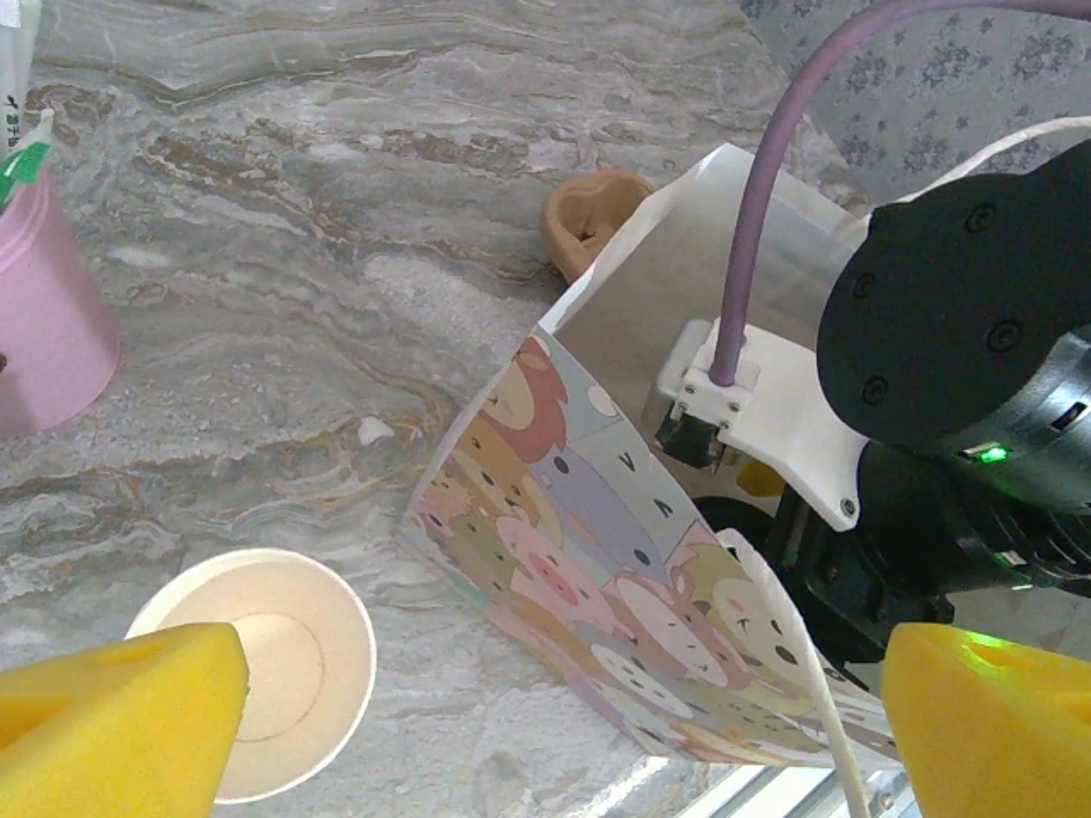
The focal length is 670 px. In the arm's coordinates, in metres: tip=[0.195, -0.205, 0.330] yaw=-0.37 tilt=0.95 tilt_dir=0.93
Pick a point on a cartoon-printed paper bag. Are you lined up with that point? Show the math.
Cartoon-printed paper bag: pixel (645, 604)
Spot straight below the gripper: (358, 713)
Offset right in the picture: about 0.079 m
Offset up in the picture: about 0.033 m
Picture right, in the arm's axes = (cos(yaw), sin(yaw)) = (cos(-0.37), sin(-0.37)) = (0.932, -0.362)
Picture up, in the arm's axes = (-sin(yaw), cos(yaw)) = (0.362, 0.932)
Move = offset right * picture right + offset up * picture up = 0.079 * (0.932, -0.362) + 0.033 * (0.362, 0.932) = (0.086, 0.002) m
Goal = tip + move = (0.195, -0.205) + (0.086, 0.002) = (0.281, -0.203) m
Distance to move = sqrt(0.086^2 + 0.002^2) = 0.086 m
Lined up (within 0.02 m)? 0.086 >= 0.02, so no
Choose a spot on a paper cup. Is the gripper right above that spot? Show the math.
Paper cup: pixel (300, 622)
Spot straight below the gripper: (358, 713)
Offset right in the picture: about -0.036 m
Offset up in the picture: about 0.043 m
Picture right, in the arm's axes = (cos(yaw), sin(yaw)) = (cos(-0.37), sin(-0.37)) = (0.932, -0.362)
Picture up, in the arm's axes = (-sin(yaw), cos(yaw)) = (0.362, 0.932)
Move = offset right * picture right + offset up * picture up = -0.036 * (0.932, -0.362) + 0.043 * (0.362, 0.932) = (-0.018, 0.053) m
Goal = tip + move = (0.195, -0.205) + (-0.018, 0.053) = (0.177, -0.152) m
Distance to move = sqrt((-0.018)^2 + 0.053^2) = 0.056 m
Lined up (within 0.02 m)? 0.056 >= 0.02, so no
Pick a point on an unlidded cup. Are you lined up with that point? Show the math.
Unlidded cup: pixel (58, 324)
Spot straight below the gripper: (358, 713)
Offset right in the picture: about -0.163 m
Offset up in the picture: about 0.161 m
Picture right, in the arm's axes = (cos(yaw), sin(yaw)) = (cos(-0.37), sin(-0.37)) = (0.932, -0.362)
Picture up, in the arm's axes = (-sin(yaw), cos(yaw)) = (0.362, 0.932)
Move = offset right * picture right + offset up * picture up = -0.163 * (0.932, -0.362) + 0.161 * (0.362, 0.932) = (-0.094, 0.209) m
Goal = tip + move = (0.195, -0.205) + (-0.094, 0.209) = (0.101, 0.004) m
Distance to move = sqrt((-0.094)^2 + 0.209^2) = 0.229 m
Lined up (within 0.02 m)? 0.229 >= 0.02, so no
